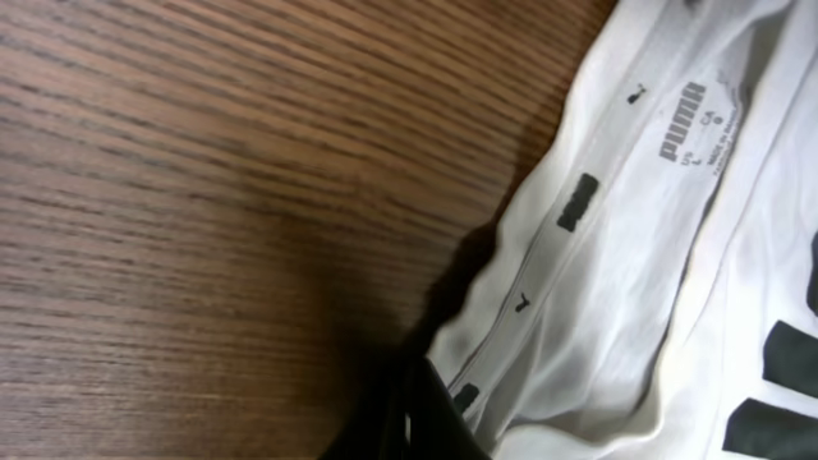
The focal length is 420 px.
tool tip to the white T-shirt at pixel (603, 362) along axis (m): 0.017
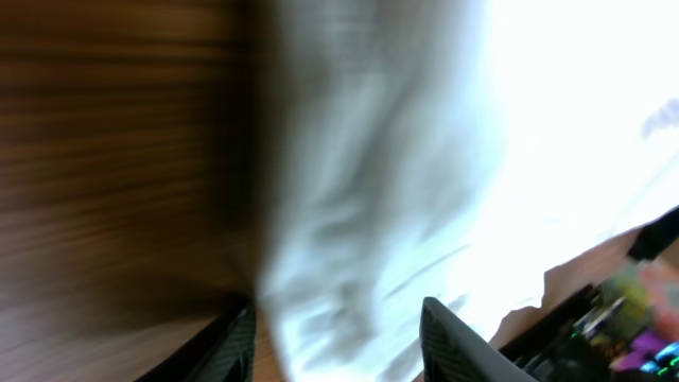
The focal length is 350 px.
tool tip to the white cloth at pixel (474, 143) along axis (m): 0.036
